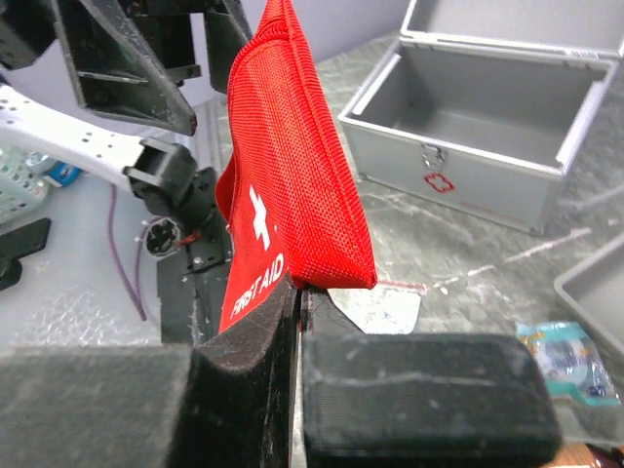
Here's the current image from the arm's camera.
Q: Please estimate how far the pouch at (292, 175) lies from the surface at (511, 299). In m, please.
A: 0.376 m
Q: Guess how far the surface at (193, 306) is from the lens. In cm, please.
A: 53.5 cm
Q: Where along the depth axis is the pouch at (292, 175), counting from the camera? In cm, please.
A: 12.6 cm
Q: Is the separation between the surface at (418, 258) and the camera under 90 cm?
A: Yes
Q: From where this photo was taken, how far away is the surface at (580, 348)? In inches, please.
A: 14.3 in
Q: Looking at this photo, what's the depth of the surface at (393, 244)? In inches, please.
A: 19.5 in
